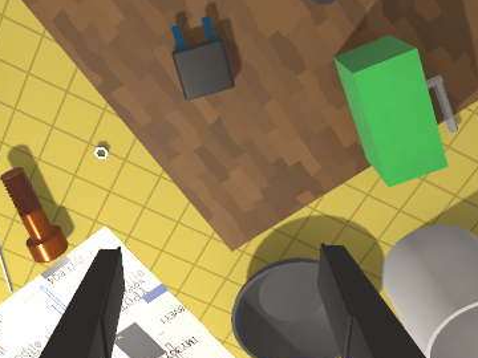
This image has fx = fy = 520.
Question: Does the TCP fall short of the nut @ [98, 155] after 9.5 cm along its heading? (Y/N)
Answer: Y

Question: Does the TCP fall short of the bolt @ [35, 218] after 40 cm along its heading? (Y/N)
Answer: N

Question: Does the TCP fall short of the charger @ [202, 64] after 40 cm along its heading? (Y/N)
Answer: N

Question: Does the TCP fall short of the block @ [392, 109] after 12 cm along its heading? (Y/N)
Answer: Y

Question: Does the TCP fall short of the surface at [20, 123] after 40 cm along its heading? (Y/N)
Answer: N

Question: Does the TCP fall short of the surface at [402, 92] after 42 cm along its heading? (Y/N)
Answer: N

